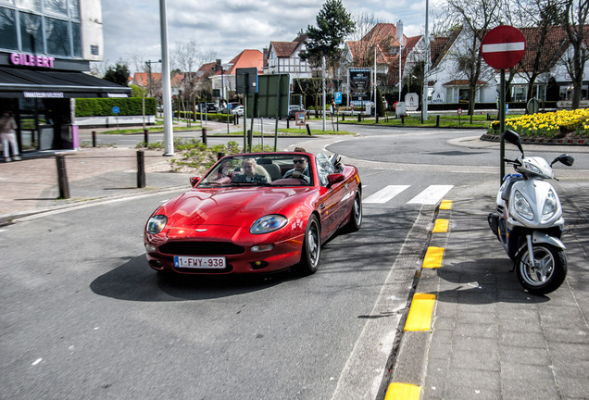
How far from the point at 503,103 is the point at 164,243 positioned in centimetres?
490

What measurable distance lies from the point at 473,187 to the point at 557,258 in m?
7.59

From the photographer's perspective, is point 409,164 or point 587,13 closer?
point 409,164

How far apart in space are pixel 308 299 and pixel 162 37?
1791cm

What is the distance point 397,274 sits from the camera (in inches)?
235

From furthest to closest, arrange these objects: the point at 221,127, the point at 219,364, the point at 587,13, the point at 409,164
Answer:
the point at 221,127, the point at 587,13, the point at 409,164, the point at 219,364

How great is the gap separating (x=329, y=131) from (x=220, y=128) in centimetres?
1148

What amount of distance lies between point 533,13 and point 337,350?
2603 cm

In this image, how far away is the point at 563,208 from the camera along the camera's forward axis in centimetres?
877

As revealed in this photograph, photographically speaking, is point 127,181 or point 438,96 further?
point 438,96

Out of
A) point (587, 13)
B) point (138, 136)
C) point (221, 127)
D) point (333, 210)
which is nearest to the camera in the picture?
point (333, 210)

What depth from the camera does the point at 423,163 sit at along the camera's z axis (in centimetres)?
1844

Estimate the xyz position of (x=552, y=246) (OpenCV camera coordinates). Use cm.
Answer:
(220, 40, 474)

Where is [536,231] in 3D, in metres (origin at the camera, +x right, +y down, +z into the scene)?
(2.16, 0.28, 4.95)

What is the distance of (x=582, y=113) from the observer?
2284cm

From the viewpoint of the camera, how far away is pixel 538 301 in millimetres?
4758

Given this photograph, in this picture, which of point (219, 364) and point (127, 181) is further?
point (127, 181)

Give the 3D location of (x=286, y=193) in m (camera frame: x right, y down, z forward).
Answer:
(-0.09, -0.07, 6.27)

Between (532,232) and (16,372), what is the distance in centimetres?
425

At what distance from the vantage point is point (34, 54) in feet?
67.0

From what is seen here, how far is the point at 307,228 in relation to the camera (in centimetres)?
575

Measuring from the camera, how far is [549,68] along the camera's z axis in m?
52.8

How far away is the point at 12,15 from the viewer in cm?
1925
